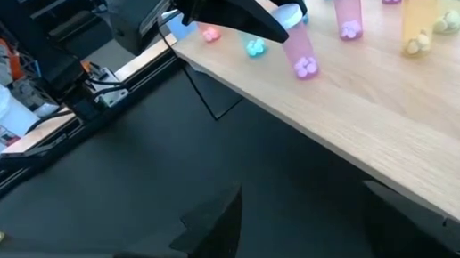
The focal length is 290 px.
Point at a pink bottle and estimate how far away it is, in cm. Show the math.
Pixel: (287, 13)
Opposite edges: (284, 5), (309, 78)
Size in pixels = √((309 − 284)² + (78 − 5)²) = 77 px
Real size ≈ 6.4 cm
Depth = focal length × real size ÷ size in pixels = 290 × 6.4 ÷ 77 = 24.1 cm
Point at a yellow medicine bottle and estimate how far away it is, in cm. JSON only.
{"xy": [423, 15], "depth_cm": 21.1}
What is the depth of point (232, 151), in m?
0.438
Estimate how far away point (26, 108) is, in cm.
195.9
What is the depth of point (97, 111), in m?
0.587
